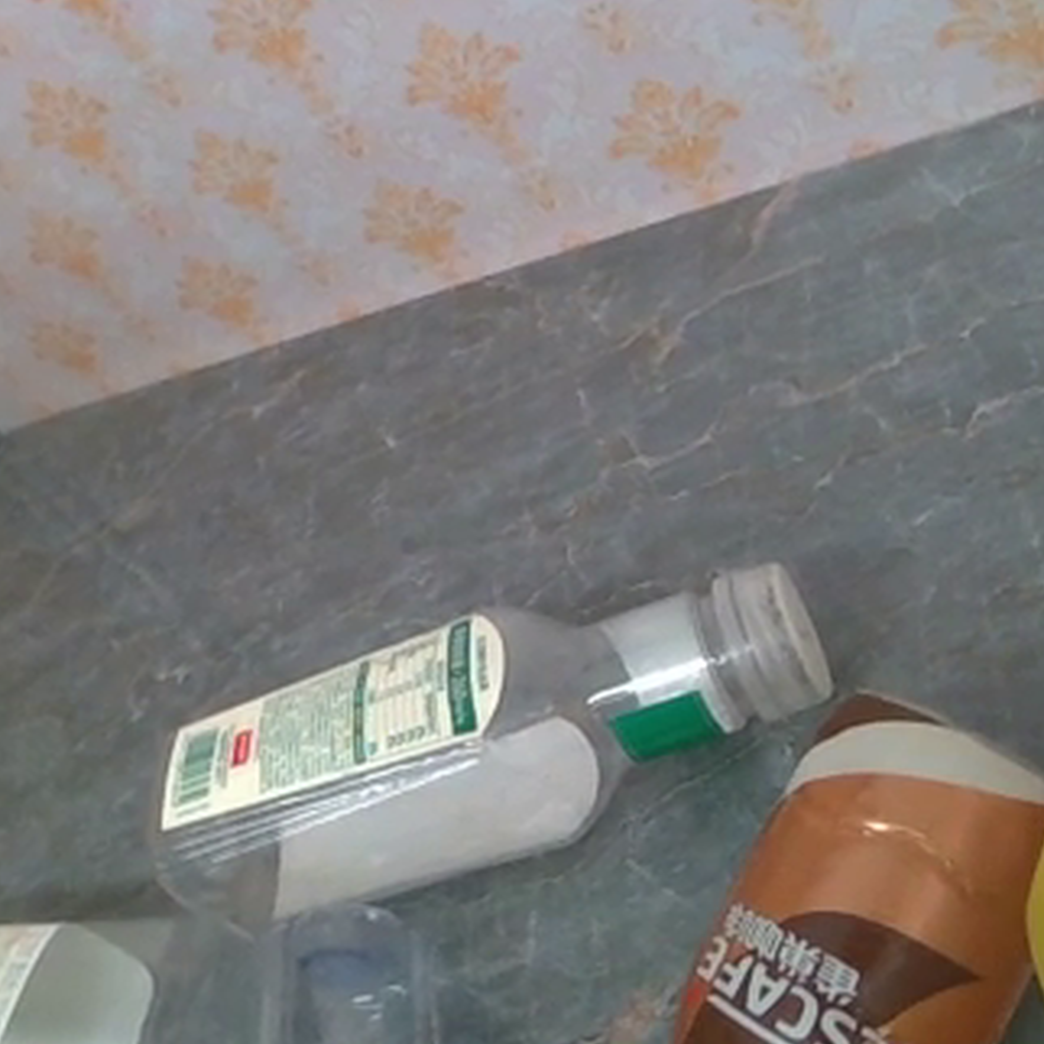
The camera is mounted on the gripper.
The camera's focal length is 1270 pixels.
Q1. Which of the two, the white label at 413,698 or the white-green bottle at 465,747, is physically smaller?
A1. The white label

Q2. Would you say the orange-brown bottle at 860,974 is closer to the viewer than the white label, or farther from the viewer?
A2. Closer

Q3. From the camera's view, does the white-green bottle at 465,747 sit to the right or to the left of the orange-brown bottle at 860,974?
A3. Left

Q4. Can you tell me if the white label is right or left of the orange-brown bottle at 860,974 in this shot?
A4. Left

Q5. Looking at the picture, is the white label down or up from the orange-brown bottle at 860,974? Just say which.
A5. Up

